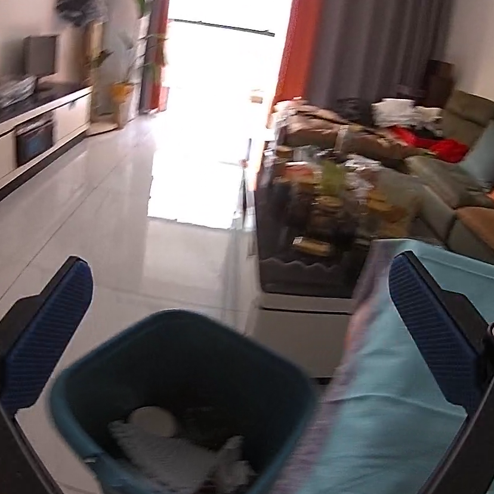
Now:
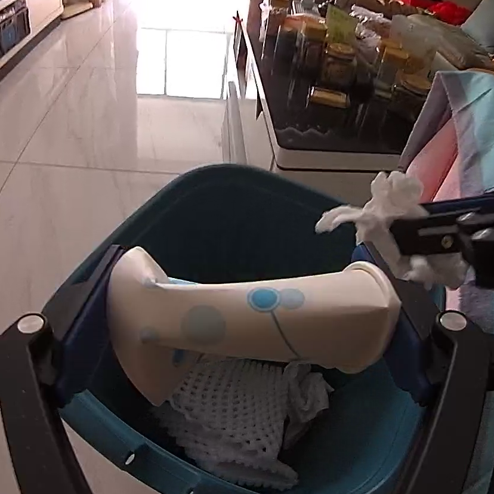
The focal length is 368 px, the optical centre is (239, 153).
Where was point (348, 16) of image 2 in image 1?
[341, 168]
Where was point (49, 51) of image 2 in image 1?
[70, 165]
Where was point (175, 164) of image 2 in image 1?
[176, 288]
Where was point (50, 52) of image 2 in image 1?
[71, 165]
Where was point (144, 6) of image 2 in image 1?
[163, 133]
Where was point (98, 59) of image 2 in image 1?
[114, 181]
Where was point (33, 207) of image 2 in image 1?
hidden
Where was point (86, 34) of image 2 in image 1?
[107, 154]
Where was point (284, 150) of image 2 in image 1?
[264, 292]
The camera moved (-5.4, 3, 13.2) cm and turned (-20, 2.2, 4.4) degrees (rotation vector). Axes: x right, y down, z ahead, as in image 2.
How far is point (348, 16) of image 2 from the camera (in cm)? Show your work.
In image 1: (341, 168)
Lens distortion: too large to triangulate
Estimated depth ≈ 103.8 cm
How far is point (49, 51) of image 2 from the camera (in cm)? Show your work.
In image 1: (70, 165)
Lens distortion: too large to triangulate
Estimated depth ≈ 199.4 cm
